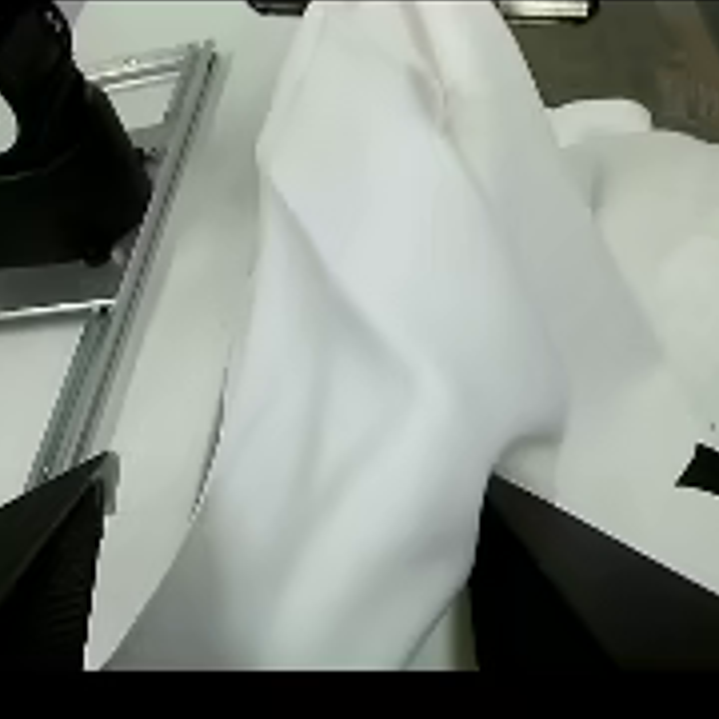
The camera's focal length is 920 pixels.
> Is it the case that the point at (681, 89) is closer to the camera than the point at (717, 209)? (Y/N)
N
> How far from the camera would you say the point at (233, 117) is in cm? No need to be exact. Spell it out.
seventy-three centimetres
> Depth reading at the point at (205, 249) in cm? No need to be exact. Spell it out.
sixty-two centimetres
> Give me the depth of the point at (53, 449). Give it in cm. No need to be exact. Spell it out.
fifty-two centimetres
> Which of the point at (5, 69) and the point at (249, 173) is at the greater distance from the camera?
the point at (249, 173)
